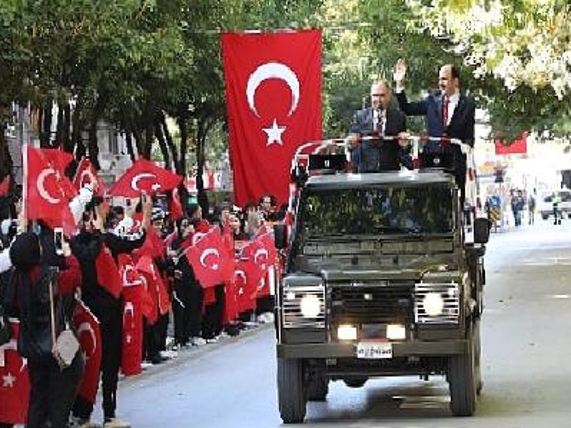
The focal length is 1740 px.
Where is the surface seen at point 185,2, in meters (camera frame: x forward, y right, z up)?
(36.22, -2.08, 4.40)

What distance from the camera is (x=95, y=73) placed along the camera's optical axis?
3424cm

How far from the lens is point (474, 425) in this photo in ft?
48.1

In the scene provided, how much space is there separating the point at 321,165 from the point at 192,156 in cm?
5393

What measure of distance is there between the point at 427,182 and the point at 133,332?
122 inches

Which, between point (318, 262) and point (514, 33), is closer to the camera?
point (318, 262)

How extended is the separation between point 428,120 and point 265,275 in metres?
12.0

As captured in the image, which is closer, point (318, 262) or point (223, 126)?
point (318, 262)

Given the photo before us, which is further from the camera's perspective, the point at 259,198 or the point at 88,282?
the point at 259,198

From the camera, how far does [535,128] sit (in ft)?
219

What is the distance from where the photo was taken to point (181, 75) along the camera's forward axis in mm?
38839

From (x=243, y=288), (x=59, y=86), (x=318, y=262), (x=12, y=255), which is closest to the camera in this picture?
(x=12, y=255)

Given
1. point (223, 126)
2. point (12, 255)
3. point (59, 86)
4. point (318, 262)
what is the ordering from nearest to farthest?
point (12, 255), point (318, 262), point (59, 86), point (223, 126)

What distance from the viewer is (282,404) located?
1520 centimetres

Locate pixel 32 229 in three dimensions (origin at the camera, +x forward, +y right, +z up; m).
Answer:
(14.05, -2.04, -0.13)

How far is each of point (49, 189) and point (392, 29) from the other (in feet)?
115

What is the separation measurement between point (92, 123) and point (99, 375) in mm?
26905

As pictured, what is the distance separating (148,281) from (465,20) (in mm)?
18331

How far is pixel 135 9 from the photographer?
31.5 meters

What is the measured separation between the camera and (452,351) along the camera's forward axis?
1474 centimetres

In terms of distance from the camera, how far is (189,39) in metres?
38.7

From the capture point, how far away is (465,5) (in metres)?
29.9

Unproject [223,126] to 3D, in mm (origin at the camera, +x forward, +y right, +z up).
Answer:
(55396, -1957, 2778)
